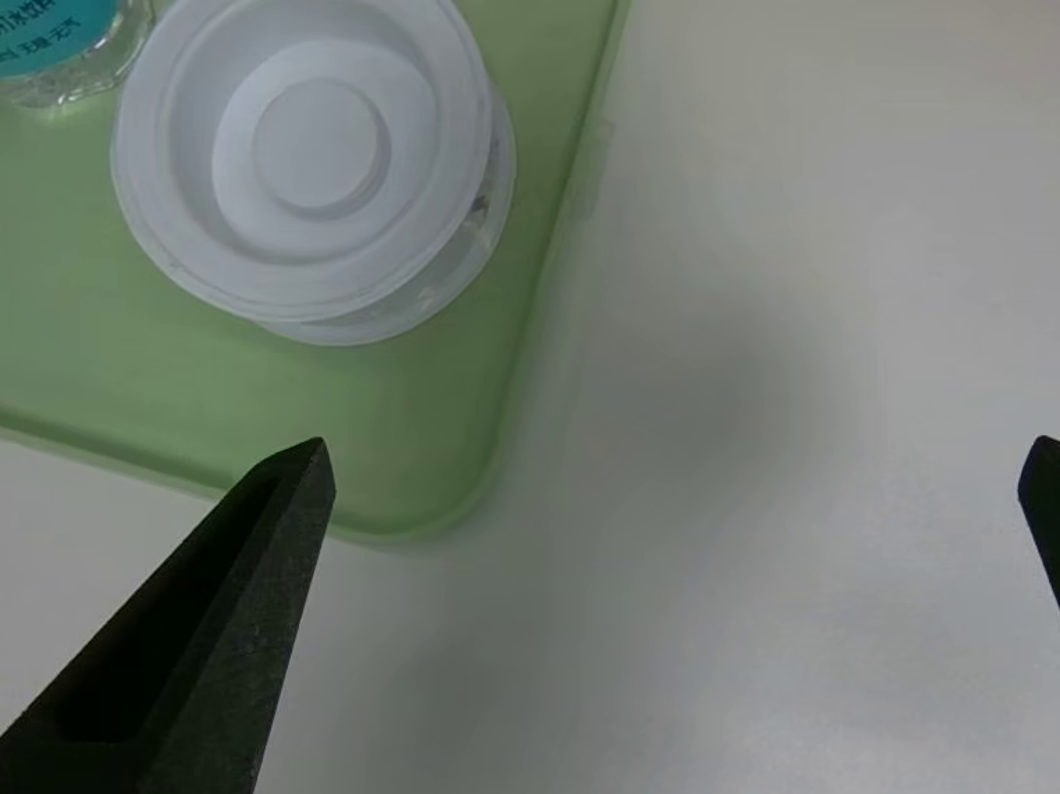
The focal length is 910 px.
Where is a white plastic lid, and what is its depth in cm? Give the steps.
Location: (306, 109)
Opposite edges: (113, 162), (486, 162)
Size in pixels = 486 − 113 = 373 px
Physical size ≈ 10.3 cm
Distance = focal length × physical size / size in pixels = 910 × 10.3 / 373 = 25.1 cm
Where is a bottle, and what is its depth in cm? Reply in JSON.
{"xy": [47, 50], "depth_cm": 25.5}
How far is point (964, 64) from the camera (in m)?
0.262
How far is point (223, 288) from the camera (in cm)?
24.1
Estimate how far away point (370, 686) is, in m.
0.268
